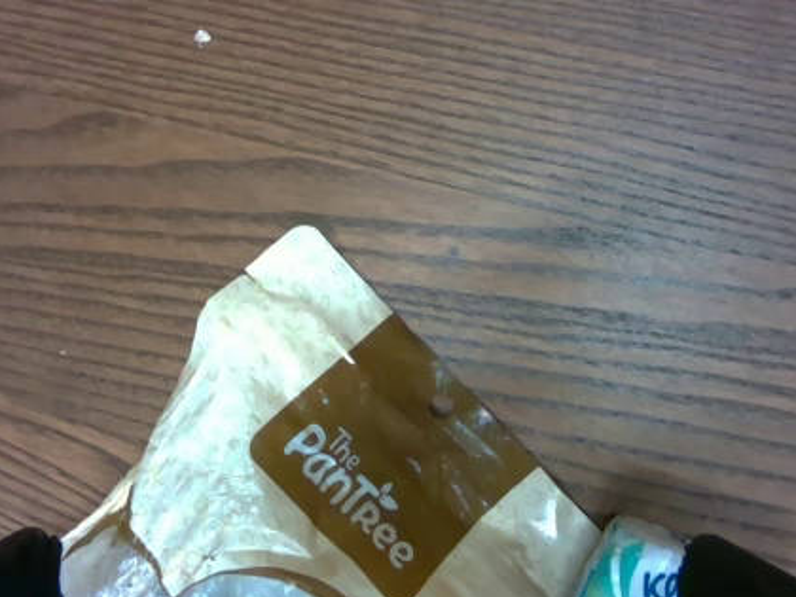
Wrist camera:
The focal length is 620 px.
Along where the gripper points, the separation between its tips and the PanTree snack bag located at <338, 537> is 7.2 centimeters.
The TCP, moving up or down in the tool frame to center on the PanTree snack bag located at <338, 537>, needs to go 6.0 centimeters down.
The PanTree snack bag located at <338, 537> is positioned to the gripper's left.
